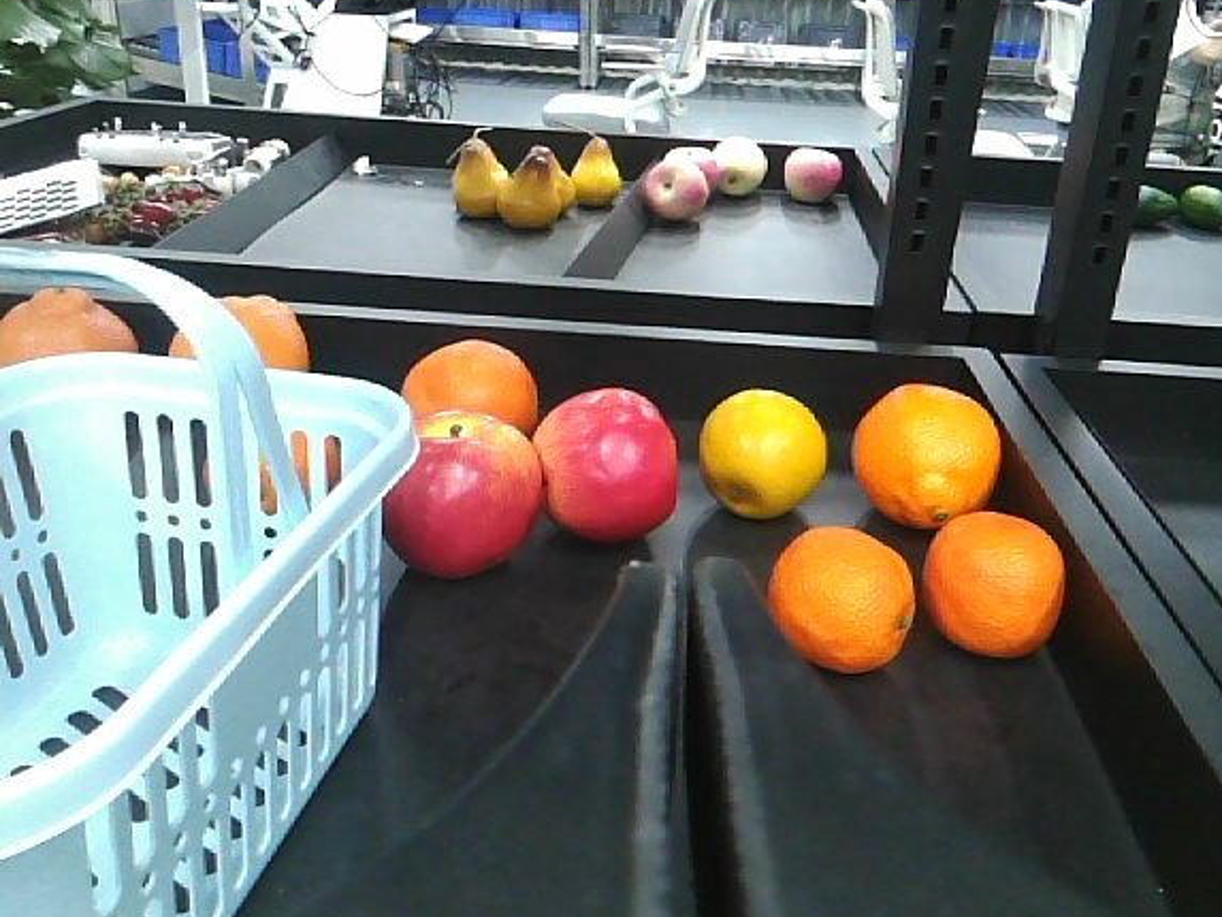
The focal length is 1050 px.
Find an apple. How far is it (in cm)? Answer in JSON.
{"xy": [465, 502], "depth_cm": 56.2}
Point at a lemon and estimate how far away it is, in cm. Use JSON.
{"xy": [764, 448], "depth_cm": 64.7}
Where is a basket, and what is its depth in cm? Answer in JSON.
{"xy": [186, 783], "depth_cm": 31.2}
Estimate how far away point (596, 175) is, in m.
1.393
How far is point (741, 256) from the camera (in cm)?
123.9
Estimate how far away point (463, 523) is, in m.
0.563
